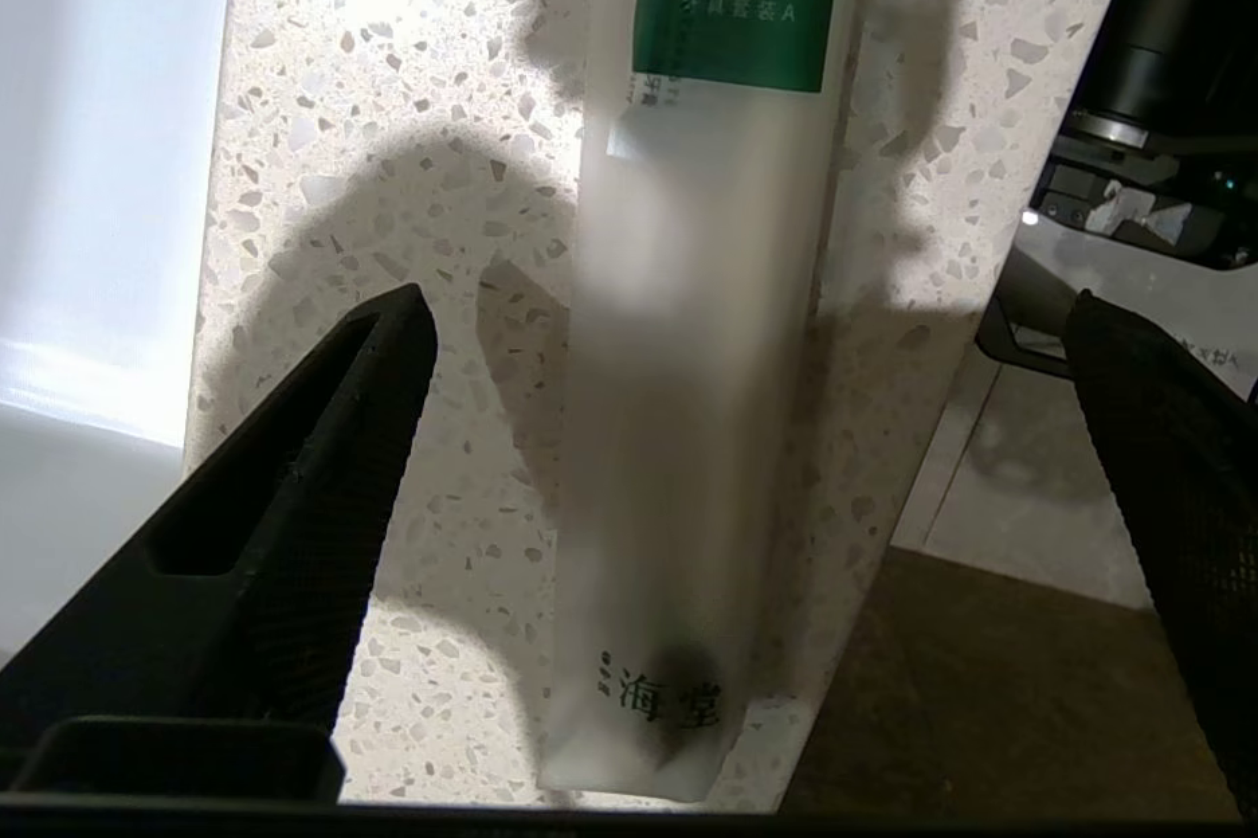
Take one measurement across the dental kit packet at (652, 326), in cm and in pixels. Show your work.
True size ≈ 3.7 cm
Edges: (570, 319), (800, 339)
Size in pixels = sqrt((800 - 570)^2 + (339 - 319)^2) = 231 px
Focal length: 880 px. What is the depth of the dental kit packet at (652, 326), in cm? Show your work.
Depth = focal length * true size / size in pixels = 880 * 3.7 / 231 = 14.1 cm
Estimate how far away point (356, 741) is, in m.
0.176
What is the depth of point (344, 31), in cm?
13.1
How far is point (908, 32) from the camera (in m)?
0.130
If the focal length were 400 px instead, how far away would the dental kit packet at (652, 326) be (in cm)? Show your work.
Depth = focal length * true size / size in pixels = 400 * 3.7 / 231 = 6.4 cm
